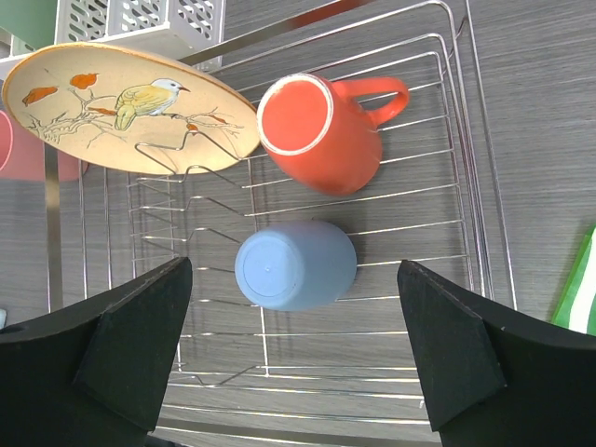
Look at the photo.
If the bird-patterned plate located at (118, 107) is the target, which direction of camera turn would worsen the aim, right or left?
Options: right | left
right
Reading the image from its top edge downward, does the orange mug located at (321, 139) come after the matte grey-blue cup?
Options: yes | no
no
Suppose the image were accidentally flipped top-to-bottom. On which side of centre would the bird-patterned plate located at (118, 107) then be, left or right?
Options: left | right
left
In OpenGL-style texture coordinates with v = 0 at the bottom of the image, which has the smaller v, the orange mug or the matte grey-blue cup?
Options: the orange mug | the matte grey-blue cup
the matte grey-blue cup
